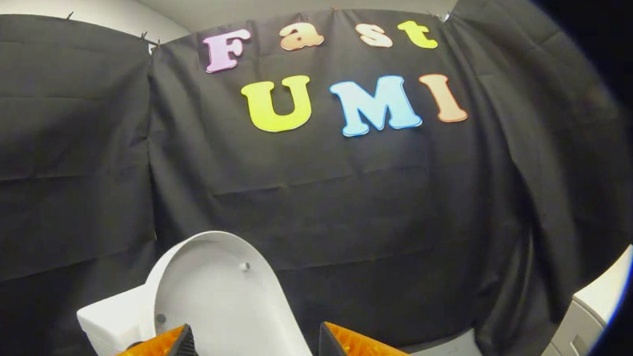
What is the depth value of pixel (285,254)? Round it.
105 cm

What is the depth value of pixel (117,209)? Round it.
77 cm

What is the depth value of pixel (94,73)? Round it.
75 cm

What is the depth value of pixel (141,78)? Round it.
102 cm

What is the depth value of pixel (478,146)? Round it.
115 cm

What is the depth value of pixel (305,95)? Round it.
124 cm

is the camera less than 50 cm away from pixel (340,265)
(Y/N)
N

